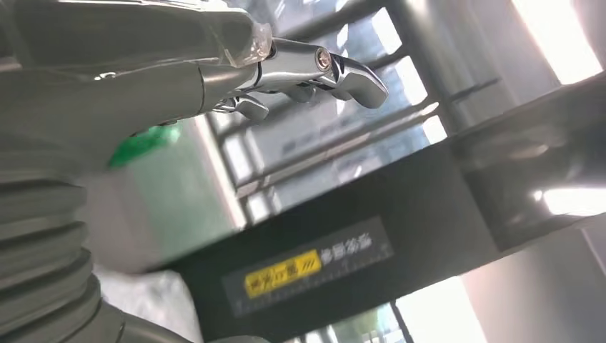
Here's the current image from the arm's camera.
[request] The spot at pixel <507, 243> — depth? [inches] A rough figure will do. Reply in plain English.
[reply] The camera is 13 in from the spot at pixel <507, 243>.
